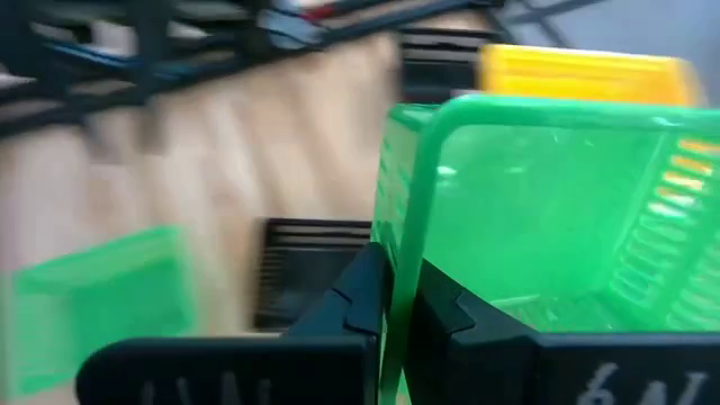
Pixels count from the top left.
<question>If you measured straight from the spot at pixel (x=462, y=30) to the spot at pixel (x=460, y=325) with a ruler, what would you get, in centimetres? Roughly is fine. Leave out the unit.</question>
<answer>60</answer>
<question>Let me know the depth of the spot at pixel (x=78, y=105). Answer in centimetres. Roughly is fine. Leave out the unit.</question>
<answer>48</answer>
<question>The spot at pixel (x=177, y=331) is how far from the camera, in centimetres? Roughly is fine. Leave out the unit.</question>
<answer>38</answer>
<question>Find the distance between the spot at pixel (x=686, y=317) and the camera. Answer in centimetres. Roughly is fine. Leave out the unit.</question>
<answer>15</answer>
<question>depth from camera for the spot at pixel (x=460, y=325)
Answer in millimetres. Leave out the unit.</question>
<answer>63</answer>
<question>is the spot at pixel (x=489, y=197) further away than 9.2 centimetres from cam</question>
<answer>yes</answer>
